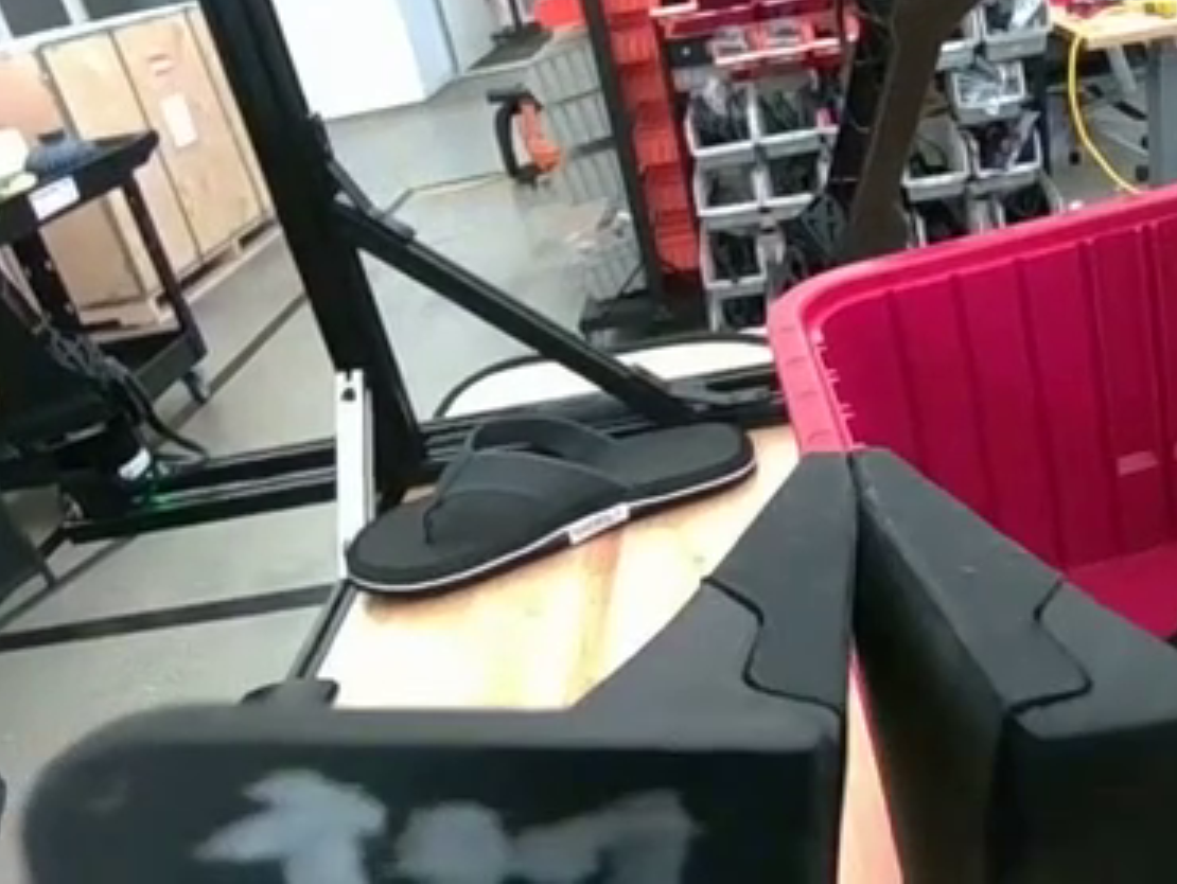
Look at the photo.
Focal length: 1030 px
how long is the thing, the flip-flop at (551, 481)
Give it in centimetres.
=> 25.0 cm
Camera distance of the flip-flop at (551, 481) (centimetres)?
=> 68.8 cm
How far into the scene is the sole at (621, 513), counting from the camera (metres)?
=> 0.690 m
